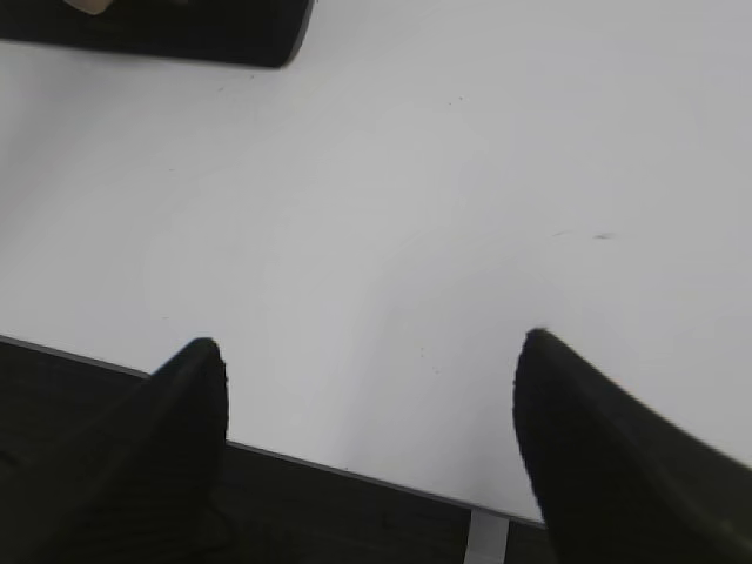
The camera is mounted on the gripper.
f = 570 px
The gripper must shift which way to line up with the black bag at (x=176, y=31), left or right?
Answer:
left
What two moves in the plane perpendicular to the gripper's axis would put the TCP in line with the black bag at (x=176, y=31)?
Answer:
left by 13.7 centimetres / up by 5.0 centimetres
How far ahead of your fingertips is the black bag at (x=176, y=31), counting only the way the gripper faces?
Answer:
36.2 centimetres
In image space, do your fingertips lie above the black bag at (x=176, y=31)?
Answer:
no
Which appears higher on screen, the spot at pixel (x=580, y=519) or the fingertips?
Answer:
the fingertips
